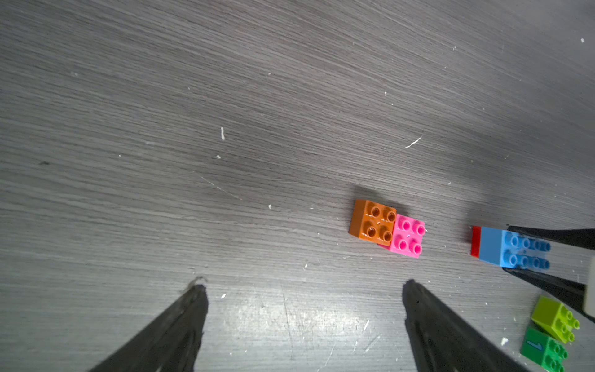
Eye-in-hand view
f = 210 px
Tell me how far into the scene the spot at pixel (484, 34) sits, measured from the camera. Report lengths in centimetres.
25.5 centimetres

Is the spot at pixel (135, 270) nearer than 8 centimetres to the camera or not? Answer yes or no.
no

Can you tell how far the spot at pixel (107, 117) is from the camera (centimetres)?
14.6 centimetres

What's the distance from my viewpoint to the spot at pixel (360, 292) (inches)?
7.5 inches

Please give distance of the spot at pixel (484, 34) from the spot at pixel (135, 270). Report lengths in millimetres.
423 millimetres

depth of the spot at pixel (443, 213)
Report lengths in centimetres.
22.2 centimetres

